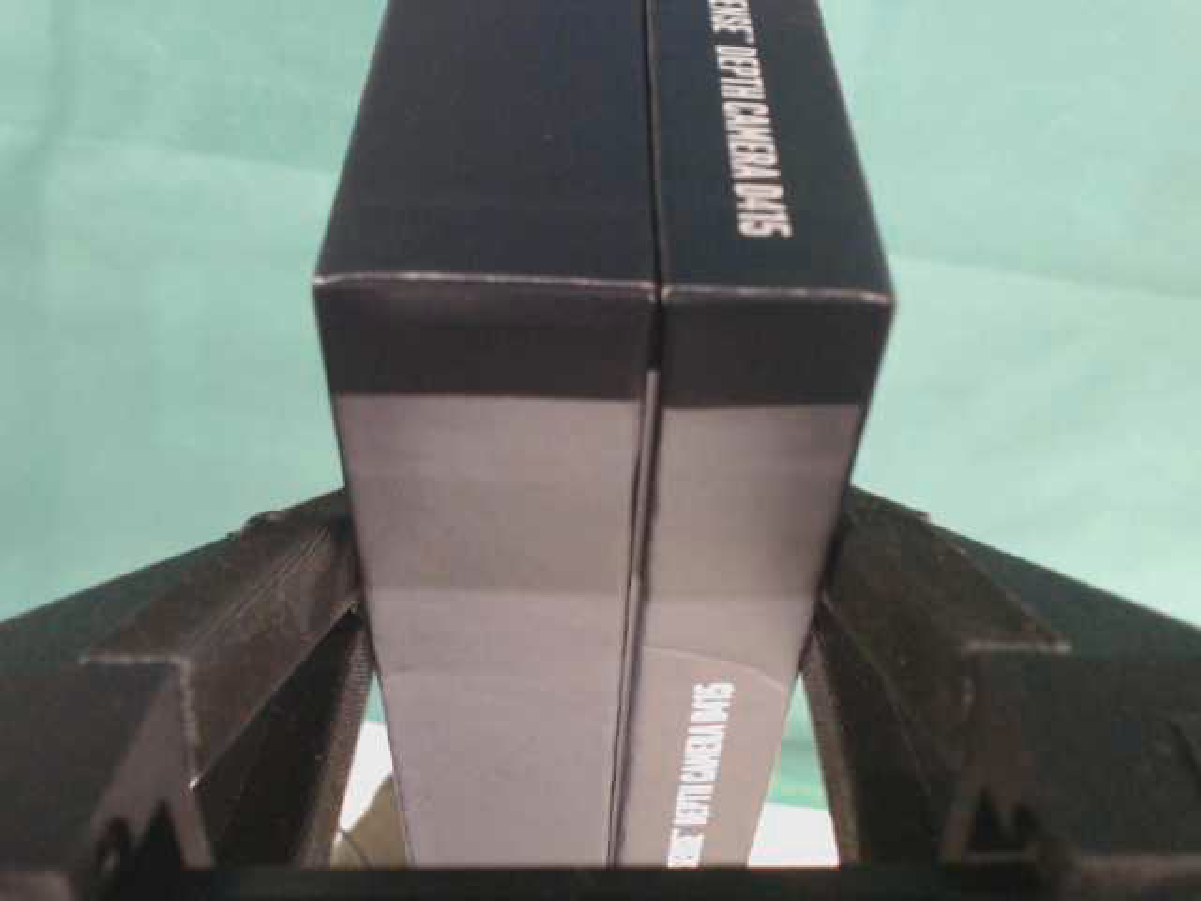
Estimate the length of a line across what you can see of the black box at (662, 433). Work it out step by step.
Real size: about 4.6 cm
Edges: (338, 433), (860, 433)
Apparent size = 860 - 338 = 522 px
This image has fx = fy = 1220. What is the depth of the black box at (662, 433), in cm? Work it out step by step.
Depth = focal length * real size / apparent size = 1220 * 4.6 / 522 = 10.8 cm
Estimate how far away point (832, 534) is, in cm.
12.3
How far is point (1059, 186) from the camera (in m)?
0.422
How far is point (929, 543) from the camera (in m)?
0.119
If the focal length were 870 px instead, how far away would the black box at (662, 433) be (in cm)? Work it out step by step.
Depth = focal length * real size / apparent size = 870 * 4.6 / 522 = 7.7 cm
